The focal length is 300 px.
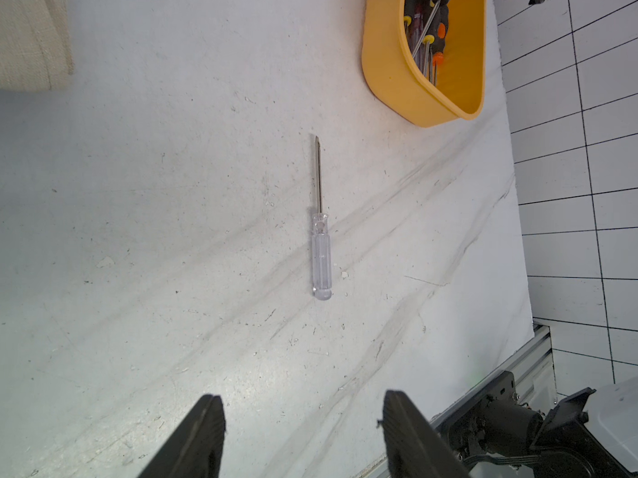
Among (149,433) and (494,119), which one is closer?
(149,433)

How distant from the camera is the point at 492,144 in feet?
1.827

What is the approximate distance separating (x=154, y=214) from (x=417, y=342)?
32.8 centimetres

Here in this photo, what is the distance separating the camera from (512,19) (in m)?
0.629

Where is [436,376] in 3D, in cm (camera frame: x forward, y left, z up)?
(41.1, -14.8, -16.5)

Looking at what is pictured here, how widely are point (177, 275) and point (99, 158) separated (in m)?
0.086

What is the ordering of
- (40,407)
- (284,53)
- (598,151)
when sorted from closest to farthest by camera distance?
(40,407) < (284,53) < (598,151)

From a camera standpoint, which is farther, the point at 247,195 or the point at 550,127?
the point at 550,127

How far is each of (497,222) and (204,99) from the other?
1.697 feet

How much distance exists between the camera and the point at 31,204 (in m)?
0.158

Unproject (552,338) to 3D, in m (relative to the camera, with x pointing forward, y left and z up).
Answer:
(0.658, -0.461, -0.185)

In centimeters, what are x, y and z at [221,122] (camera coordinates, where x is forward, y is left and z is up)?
(23.4, 7.8, 8.7)

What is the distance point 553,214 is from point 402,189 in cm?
42.0

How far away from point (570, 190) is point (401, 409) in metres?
0.687

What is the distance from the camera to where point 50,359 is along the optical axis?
16.2 cm

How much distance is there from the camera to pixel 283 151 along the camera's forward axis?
0.271 m

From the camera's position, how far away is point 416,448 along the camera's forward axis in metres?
0.074

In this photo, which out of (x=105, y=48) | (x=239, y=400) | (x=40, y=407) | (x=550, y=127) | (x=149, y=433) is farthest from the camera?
(x=550, y=127)

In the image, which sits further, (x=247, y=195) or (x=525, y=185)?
(x=525, y=185)

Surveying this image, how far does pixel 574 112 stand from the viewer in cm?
58.3

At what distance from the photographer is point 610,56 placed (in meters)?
0.541

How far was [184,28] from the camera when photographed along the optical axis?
21.8 cm

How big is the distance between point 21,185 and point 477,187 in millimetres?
549
